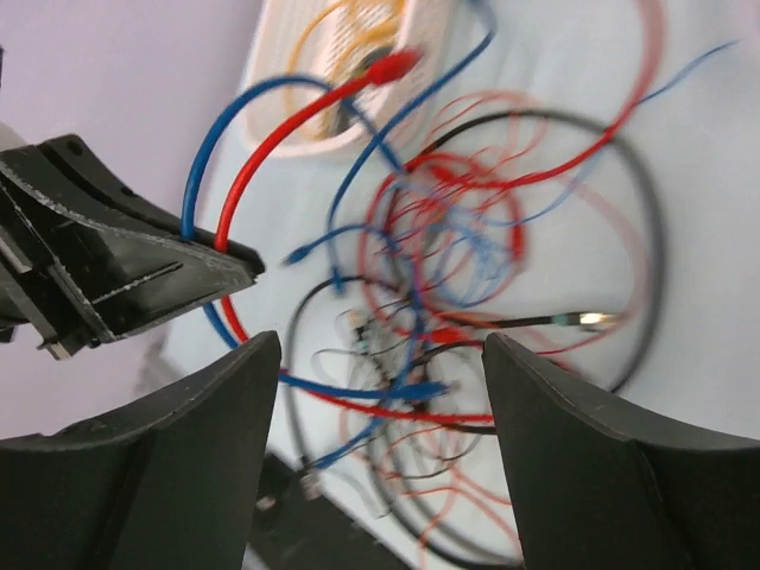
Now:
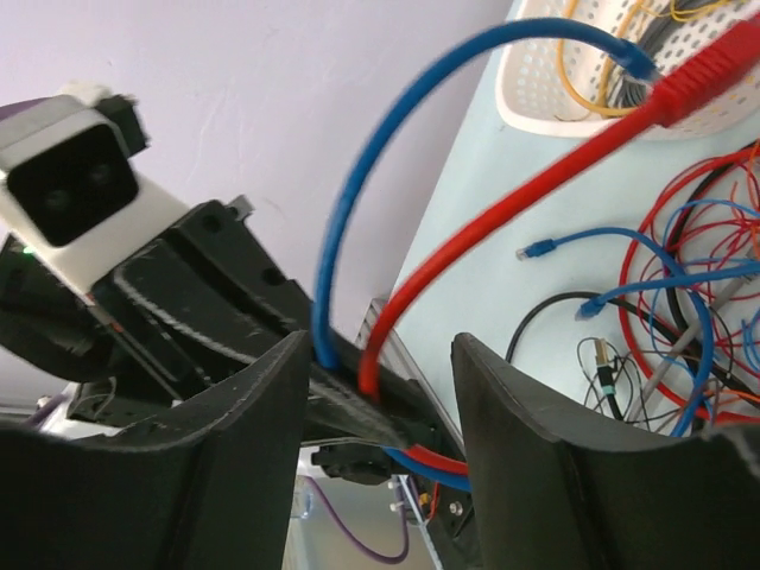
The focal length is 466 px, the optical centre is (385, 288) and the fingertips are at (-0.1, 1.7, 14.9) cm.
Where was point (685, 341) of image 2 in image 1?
[404, 292]
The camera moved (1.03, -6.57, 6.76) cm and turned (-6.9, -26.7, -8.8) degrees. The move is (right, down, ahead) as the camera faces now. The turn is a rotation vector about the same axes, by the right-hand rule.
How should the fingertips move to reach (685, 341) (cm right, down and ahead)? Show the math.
Match in image 1: (404, 292)
Lens distortion: small
With the camera's turn undone = (404, 292) rotated by (6.9, 26.7, 8.8) degrees = (648, 253)
Parallax in y = 253 - 341 = -88 px
Pixels from centre = 253 - 288 = -35 px
Depth = (focal length · move down - pixels from centre · move ahead) / parallax = (466 · (-6.57) - (-35) · 6.76) / (-88) = (-3061.62 - (-236.6)) / (-88) = -2825.02 / (-88) = 32.1 cm
Right of the camera ≈ 21.0 cm
Down from the camera ≈ 3.7 cm
From the fingertips = (right, down, depth) - fingertips = (21.0, 3.7, 32.1) - (-0.1, 1.7, 14.9) = (21.1, 2.0, 17.2) cm
If I closed now, would that point be between the fingertips? no
